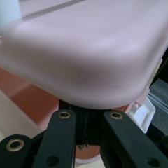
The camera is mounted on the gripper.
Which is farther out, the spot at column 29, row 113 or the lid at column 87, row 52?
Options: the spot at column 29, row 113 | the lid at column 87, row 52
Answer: the spot at column 29, row 113
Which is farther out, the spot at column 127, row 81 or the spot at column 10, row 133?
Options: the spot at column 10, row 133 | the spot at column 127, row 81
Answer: the spot at column 10, row 133
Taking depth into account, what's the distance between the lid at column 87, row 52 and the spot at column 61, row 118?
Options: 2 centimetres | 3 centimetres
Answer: 3 centimetres
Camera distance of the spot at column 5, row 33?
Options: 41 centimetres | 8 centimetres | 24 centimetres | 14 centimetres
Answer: 8 centimetres
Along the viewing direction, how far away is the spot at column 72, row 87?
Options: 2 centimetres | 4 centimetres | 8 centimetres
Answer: 8 centimetres
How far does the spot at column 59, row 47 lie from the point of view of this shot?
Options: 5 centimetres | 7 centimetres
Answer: 7 centimetres
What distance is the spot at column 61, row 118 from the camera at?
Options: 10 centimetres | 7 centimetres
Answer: 7 centimetres
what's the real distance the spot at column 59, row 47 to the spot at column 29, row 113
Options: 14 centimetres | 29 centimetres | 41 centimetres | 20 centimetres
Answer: 20 centimetres
